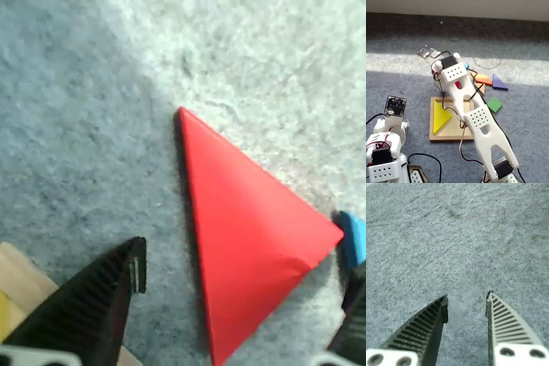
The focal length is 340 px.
[request] What distance is the surface at <259, 186> from the camera at?
[reply] Approx. 4.5 in
[request] depth from camera for the surface at <247, 324>
[reply] Approx. 4.8 in
[request] Estimate the distance from the camera to the red triangle located at <244, 220>.
[reply] Approx. 4.5 in
[request] From this vantage point, how far off is the surface at <56, 92>?
[reply] Approx. 4.2 in
